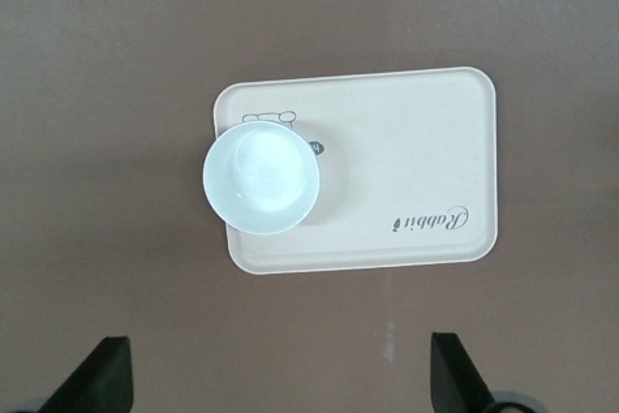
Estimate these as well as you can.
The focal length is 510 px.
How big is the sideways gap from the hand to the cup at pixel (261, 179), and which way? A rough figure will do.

Left 5 centimetres

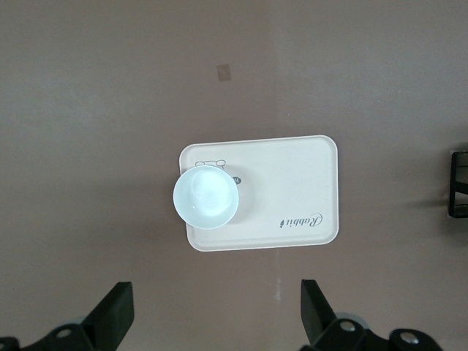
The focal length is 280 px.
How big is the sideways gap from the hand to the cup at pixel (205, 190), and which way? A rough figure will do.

Left 5 centimetres

